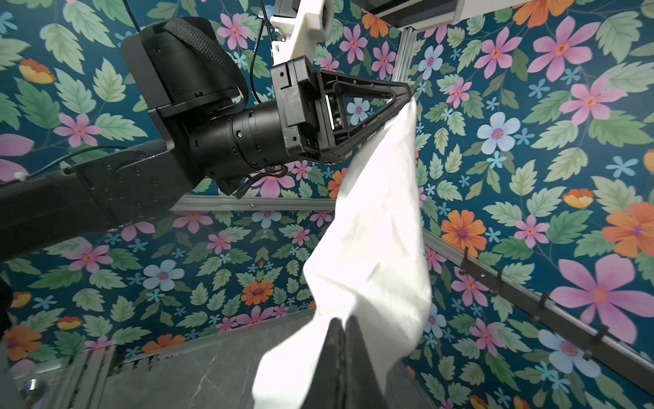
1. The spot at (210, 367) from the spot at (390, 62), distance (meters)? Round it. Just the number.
0.98
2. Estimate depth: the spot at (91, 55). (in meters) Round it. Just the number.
0.42
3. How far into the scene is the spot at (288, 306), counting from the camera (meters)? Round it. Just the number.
0.87
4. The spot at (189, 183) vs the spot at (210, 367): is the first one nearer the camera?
yes
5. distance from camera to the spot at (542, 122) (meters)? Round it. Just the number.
0.46
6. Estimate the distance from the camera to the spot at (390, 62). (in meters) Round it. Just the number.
0.75
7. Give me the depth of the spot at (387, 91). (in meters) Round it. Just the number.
0.20
